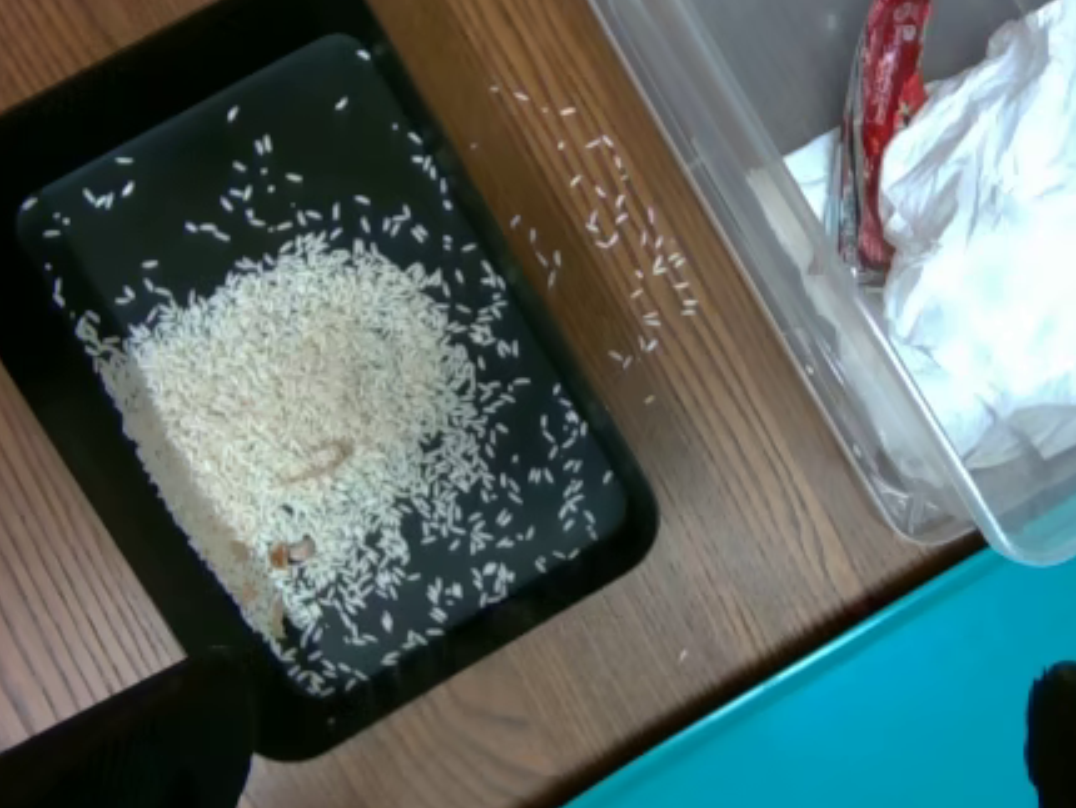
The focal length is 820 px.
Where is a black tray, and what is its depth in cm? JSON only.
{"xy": [284, 46], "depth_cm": 34.0}
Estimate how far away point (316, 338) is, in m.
0.345
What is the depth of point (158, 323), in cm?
33.8
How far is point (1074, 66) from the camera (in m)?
0.322
